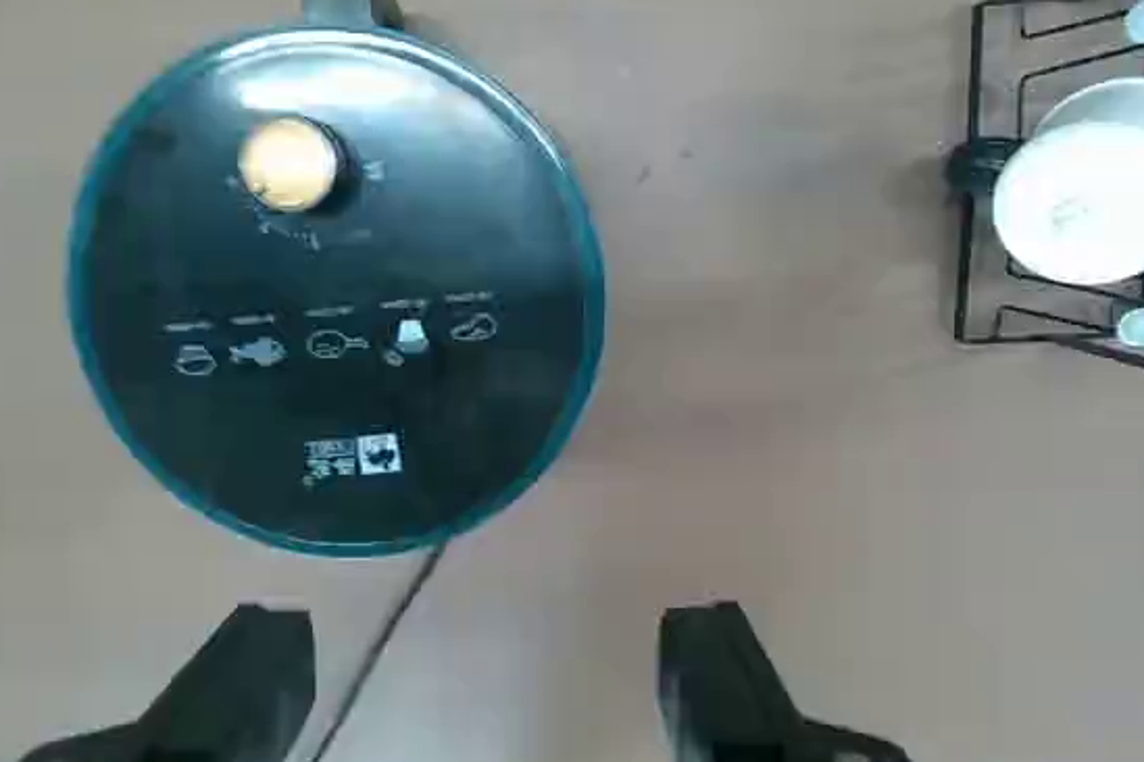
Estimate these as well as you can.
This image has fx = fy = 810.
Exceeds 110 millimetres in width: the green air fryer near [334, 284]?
Yes

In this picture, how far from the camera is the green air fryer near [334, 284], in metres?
About 0.307 metres from the camera.

